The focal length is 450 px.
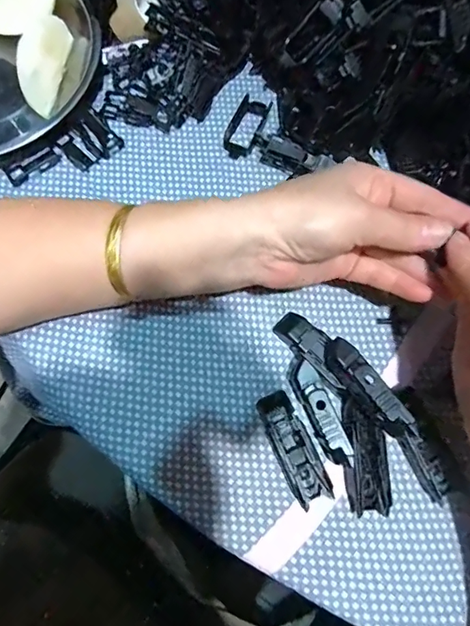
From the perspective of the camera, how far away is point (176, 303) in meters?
0.296

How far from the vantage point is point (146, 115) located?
335 millimetres

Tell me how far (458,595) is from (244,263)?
8.76 inches

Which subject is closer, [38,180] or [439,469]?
[439,469]

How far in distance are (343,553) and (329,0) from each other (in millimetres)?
345

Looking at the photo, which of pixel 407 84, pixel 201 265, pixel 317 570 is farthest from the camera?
pixel 407 84

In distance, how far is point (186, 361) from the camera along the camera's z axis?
0.939ft

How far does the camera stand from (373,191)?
242 mm

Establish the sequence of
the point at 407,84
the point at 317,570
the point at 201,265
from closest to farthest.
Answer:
1. the point at 201,265
2. the point at 317,570
3. the point at 407,84

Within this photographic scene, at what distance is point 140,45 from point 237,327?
0.225 meters

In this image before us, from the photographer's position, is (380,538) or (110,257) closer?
(110,257)

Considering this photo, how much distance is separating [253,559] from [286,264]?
170mm

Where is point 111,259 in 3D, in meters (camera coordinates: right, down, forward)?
(-0.064, -0.028, 0.229)

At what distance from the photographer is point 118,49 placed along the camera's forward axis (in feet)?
1.098

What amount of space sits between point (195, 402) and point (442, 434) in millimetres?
152

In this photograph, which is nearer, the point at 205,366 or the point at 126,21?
the point at 205,366

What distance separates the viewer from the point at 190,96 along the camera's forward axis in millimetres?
331

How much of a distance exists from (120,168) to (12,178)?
0.254ft

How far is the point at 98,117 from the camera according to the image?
0.332 meters

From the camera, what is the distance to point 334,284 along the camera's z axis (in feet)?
1.014

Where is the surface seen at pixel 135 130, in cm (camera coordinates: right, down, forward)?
(-7.5, -13.7, 33.2)

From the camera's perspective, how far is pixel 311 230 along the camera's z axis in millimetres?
219

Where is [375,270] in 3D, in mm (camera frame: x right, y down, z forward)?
(81, -24, 263)
